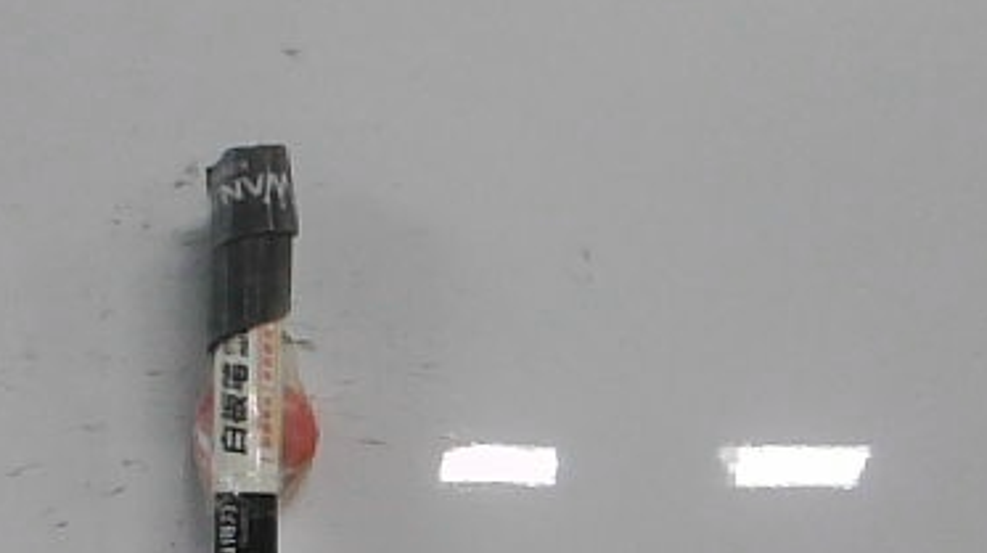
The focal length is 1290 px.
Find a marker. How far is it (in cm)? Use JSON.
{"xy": [252, 197], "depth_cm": 29.7}
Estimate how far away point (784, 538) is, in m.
0.329
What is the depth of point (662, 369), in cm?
32.9
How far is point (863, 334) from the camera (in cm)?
33.1
